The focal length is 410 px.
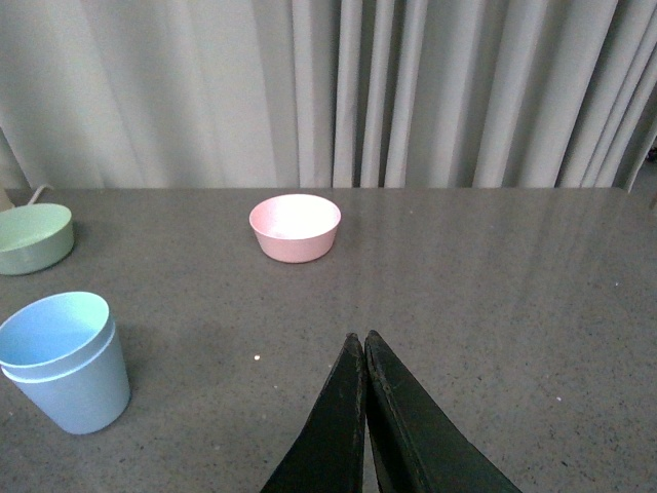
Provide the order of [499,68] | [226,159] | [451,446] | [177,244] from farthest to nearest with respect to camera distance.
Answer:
[226,159] → [499,68] → [177,244] → [451,446]

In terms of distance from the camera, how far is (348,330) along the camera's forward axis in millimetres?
426

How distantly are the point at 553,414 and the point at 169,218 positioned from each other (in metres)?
0.556

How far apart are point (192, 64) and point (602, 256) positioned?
0.639 metres

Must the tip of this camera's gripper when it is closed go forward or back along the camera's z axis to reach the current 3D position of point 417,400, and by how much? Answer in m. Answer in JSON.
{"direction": "back", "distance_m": 0.027}

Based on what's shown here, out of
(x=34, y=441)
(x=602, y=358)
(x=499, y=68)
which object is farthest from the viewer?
(x=499, y=68)

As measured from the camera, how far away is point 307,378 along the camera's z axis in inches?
14.72

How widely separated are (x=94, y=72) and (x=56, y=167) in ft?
0.668

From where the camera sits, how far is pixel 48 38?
1.936ft

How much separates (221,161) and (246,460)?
516 mm

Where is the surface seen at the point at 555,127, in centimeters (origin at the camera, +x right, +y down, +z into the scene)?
(35.9, -19.5, 64.1)

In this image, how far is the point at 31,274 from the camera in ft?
1.669

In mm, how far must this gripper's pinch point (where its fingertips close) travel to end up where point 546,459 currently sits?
295

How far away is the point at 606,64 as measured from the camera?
586 millimetres

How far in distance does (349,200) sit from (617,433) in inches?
18.38

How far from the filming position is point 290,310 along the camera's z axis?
0.451 meters

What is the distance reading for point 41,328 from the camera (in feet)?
1.064

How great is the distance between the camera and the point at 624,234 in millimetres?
588

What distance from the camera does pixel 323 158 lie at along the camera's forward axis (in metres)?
0.688

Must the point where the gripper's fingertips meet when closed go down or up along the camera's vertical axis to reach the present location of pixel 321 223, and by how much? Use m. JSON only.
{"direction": "up", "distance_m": 0.062}

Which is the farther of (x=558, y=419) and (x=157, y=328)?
(x=157, y=328)

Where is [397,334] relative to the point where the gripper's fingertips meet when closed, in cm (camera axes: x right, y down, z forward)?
(6.3, 6.3, 31.9)

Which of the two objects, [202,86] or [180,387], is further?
[202,86]

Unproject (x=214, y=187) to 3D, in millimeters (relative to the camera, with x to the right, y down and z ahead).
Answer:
(-204, -114, 728)

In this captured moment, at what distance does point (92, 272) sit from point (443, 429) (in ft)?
1.793

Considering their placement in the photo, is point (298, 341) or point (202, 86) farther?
point (202, 86)

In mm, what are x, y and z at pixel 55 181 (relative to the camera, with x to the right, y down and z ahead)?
(-494, -127, 734)
